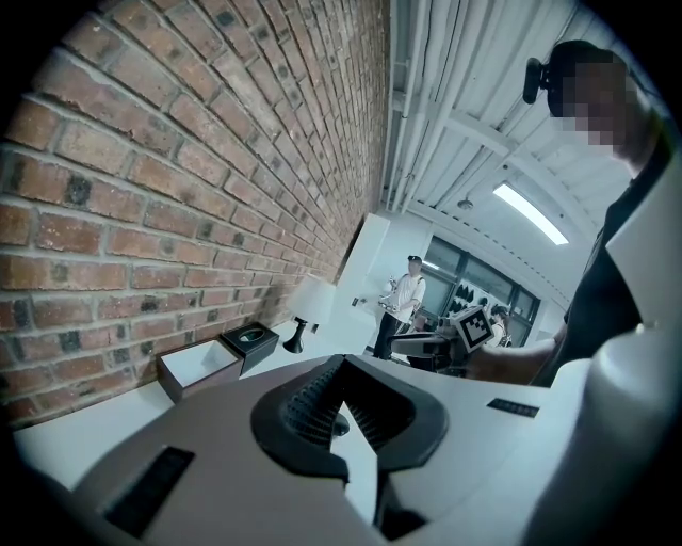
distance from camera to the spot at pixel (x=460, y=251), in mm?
about 2986 mm
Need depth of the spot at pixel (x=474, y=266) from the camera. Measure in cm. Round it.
about 289 cm
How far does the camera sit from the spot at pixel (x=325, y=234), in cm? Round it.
about 102 cm
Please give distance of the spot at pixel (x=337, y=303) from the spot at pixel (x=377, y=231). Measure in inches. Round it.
about 37 in
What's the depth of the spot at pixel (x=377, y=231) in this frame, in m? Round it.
about 1.78 m
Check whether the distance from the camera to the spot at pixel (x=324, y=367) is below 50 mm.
no
